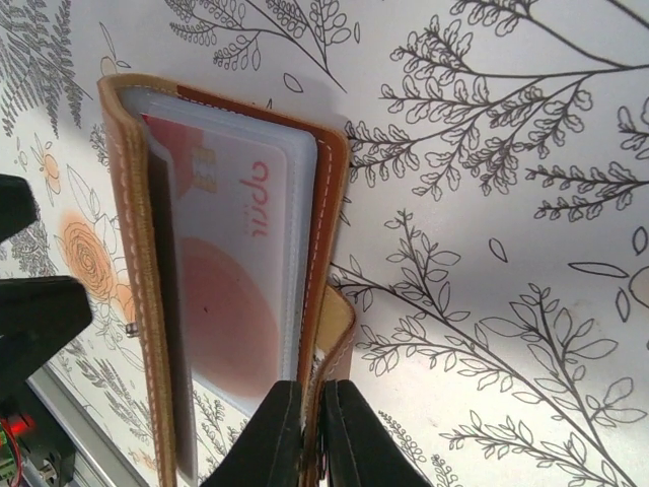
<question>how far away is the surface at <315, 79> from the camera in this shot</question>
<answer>10.2 centimeters or so.</answer>
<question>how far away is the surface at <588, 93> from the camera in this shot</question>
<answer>7.4 centimeters or so.</answer>
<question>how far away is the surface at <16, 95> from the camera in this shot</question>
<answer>17.9 centimeters or so.</answer>
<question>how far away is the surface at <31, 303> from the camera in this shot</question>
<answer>10.0 centimeters or so.</answer>
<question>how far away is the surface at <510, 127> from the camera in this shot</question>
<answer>8.3 centimeters or so.</answer>
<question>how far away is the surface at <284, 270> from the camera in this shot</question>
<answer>10.4 centimeters or so.</answer>
